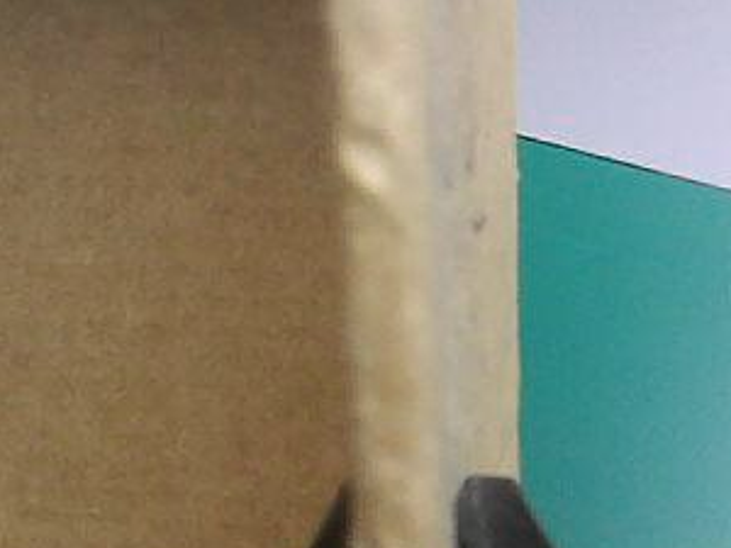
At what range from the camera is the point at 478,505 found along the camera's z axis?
4.32 inches

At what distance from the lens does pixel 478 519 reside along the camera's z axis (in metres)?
0.11

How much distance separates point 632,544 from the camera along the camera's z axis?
488 millimetres

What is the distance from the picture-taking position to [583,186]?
1.991 feet

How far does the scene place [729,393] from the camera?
0.52 meters

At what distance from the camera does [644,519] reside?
49.2cm

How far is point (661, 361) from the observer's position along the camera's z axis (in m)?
0.53

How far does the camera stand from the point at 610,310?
558 mm
